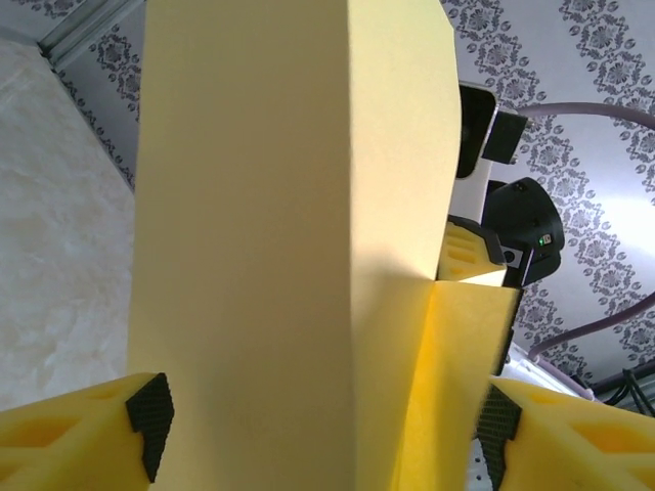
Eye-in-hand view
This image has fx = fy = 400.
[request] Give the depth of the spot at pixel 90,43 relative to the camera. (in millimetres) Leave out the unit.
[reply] 701
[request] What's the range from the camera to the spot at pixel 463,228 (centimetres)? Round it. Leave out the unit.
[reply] 18
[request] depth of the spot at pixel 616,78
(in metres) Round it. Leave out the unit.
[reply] 0.60
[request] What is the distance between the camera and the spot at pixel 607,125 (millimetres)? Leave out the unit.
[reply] 612
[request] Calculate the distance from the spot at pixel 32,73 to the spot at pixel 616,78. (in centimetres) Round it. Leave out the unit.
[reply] 87
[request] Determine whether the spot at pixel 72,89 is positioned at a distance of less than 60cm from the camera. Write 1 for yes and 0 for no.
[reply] 0
